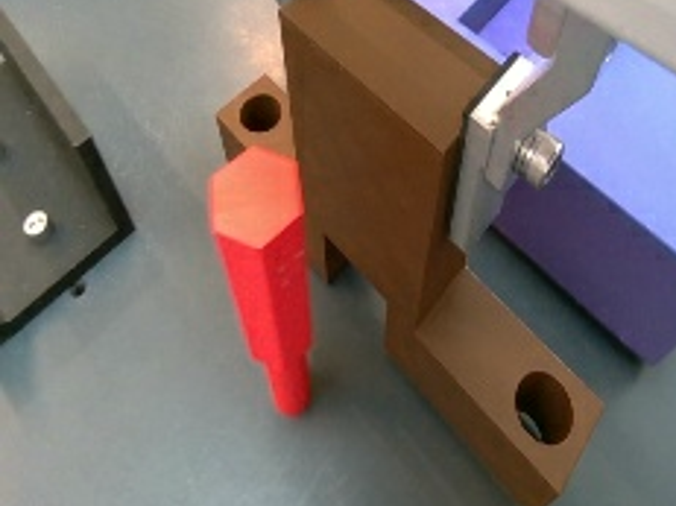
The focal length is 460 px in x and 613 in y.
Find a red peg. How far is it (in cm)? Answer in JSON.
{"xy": [256, 206], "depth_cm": 10.3}
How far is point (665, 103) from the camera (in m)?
0.192
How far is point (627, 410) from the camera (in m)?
0.191
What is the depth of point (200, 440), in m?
0.178
